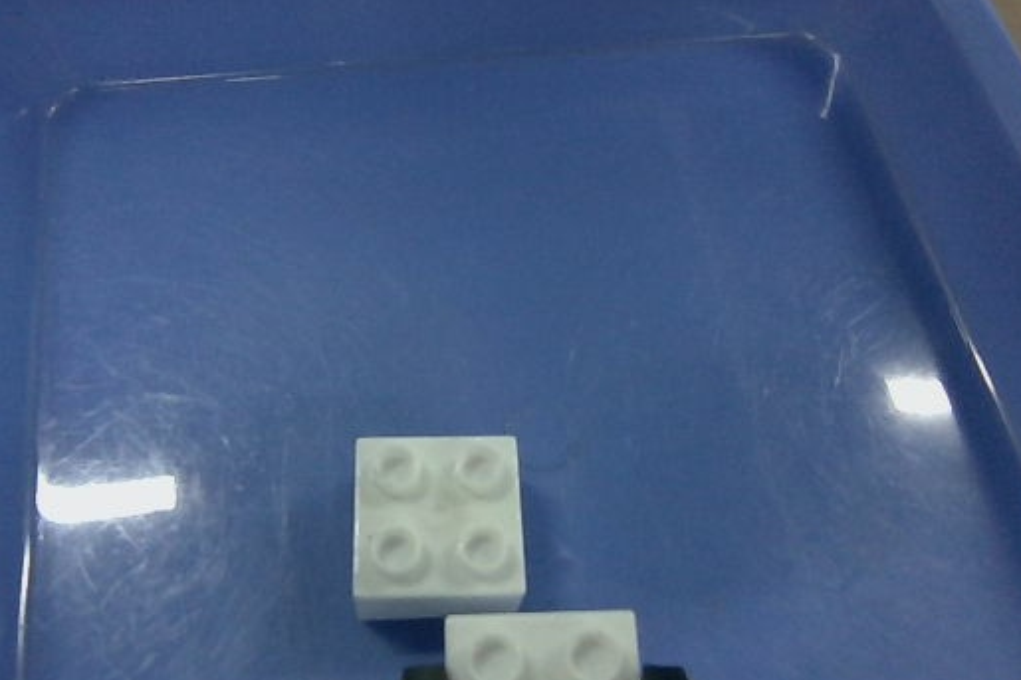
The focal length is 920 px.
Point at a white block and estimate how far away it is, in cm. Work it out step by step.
Pixel: (439, 542)
Edge pixels: (435, 439), (439, 615)
Size in the image = sqrt((439 - 435)**2 + (615 - 439)**2) = 176 px
Actual size ~ 3.4 cm
Depth = focal length * actual size / size in the image = 920 * 3.4 / 176 = 17.8 cm
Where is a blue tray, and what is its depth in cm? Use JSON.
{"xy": [712, 209], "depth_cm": 23.6}
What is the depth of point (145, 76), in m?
0.243
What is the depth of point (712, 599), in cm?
19.1
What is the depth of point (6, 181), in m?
0.218
